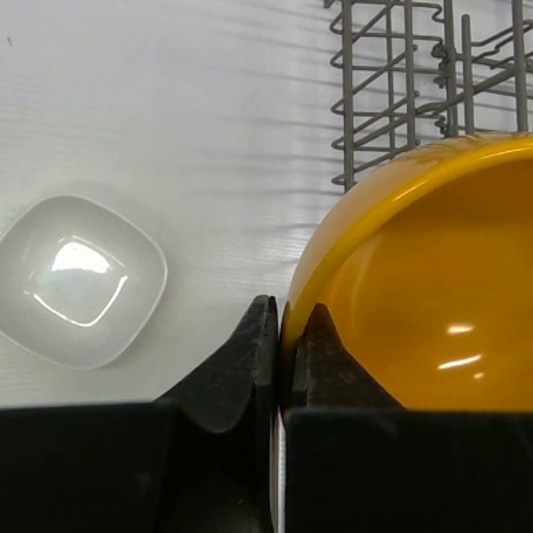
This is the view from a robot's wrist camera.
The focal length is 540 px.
(1) Measure the width of the white bowl located at <71, 281> from the image. Round it.
Solution: About 10 centimetres.
(2) Let me know the depth of the white bowl located at <71, 281>. Round it.
Solution: Maybe 38 centimetres.
